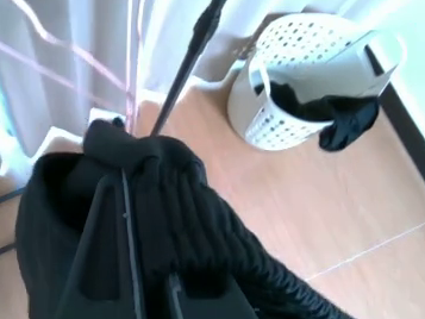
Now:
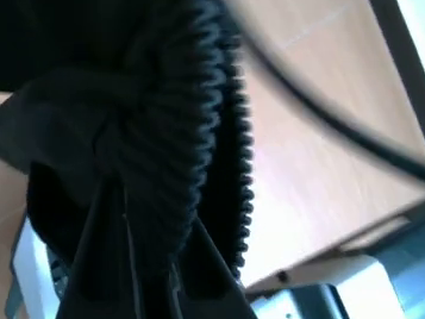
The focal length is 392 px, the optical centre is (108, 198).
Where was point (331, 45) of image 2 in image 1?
[412, 256]
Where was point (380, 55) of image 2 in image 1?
out of view
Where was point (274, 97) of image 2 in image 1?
[355, 299]
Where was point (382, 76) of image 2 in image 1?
out of view
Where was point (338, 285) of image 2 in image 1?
out of view
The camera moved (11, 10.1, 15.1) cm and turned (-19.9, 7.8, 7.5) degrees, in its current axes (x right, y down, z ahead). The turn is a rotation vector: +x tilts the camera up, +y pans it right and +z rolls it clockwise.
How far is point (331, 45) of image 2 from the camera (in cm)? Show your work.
Match in image 1: (412, 256)
Lens distortion: too large to triangulate
Depth ≈ 132.9 cm
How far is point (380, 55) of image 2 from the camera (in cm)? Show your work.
Match in image 1: out of view, so can't triangulate
Depth ≈ 136.9 cm
